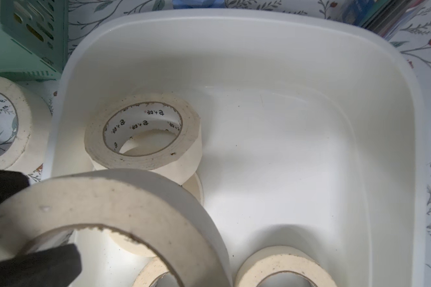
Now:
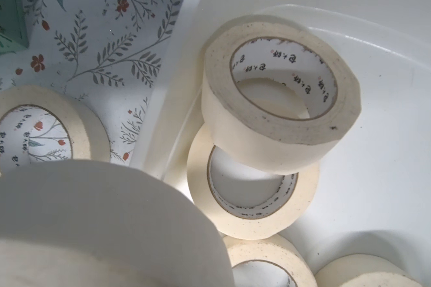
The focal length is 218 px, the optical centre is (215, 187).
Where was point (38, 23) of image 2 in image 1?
hidden
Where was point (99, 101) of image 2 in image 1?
hidden
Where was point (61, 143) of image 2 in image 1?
hidden
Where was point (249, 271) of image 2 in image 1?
hidden
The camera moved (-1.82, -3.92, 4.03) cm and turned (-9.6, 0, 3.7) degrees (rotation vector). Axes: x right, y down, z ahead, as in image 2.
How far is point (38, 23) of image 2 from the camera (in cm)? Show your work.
In image 1: hidden, so can't triangulate
Estimated depth ~ 23.7 cm
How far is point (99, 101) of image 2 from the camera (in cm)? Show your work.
In image 1: hidden, so can't triangulate
Estimated depth ~ 24.1 cm
